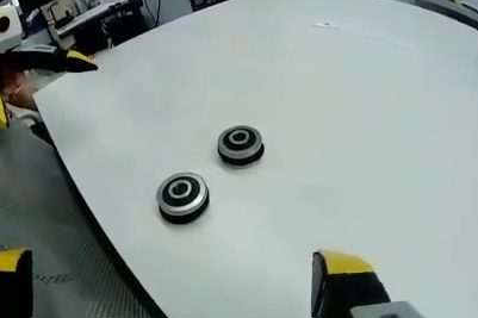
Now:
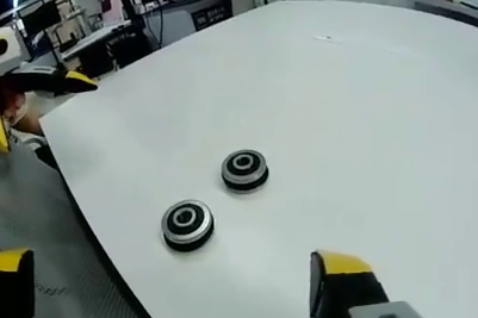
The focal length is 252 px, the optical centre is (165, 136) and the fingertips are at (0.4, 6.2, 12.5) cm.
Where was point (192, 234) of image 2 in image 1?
[187, 206]
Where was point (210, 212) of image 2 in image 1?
[205, 185]
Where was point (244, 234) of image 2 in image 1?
[239, 209]
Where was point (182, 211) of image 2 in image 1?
[178, 183]
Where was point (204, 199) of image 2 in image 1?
[199, 172]
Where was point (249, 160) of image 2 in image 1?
[245, 135]
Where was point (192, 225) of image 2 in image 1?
[187, 197]
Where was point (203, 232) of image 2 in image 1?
[198, 205]
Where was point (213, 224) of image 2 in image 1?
[209, 197]
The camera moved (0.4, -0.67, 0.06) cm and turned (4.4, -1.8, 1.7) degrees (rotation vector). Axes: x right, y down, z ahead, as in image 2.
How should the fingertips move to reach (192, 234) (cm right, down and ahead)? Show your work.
Same point in image 1: (187, 206)
Lens distortion: small
Without the rotation = (187, 206) rotated by (-4.4, 1.8, -1.7) degrees = (198, 227)
Disparity in y = 227 - 234 = -7 px, too small to triangulate
Depth by eye ≈ 18.2 cm
Right of the camera ≈ 2.0 cm
Down from the camera ≈ 7.5 cm
From the fingertips = (right, down, depth) - fingertips = (2.0, 7.5, 18.2) - (0.4, 6.2, 12.5) = (1.6, 1.3, 5.7) cm
If I closed now, would that point be between the fingertips? no
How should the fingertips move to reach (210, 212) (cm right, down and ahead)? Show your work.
Same point in image 1: (205, 185)
Lens distortion: small
Without the rotation = (205, 185) rotated by (-4.4, 1.8, -1.7) degrees = (216, 204)
Disparity in y = 204 - 212 = -8 px, too small to triangulate
Depth by eye ≈ 19.5 cm
Right of the camera ≈ 3.6 cm
Down from the camera ≈ 6.2 cm
From the fingertips = (right, down, depth) - fingertips = (3.6, 6.2, 19.5) - (0.4, 6.2, 12.5) = (3.2, 0.0, 7.0) cm
If I closed now, would that point be between the fingertips? no
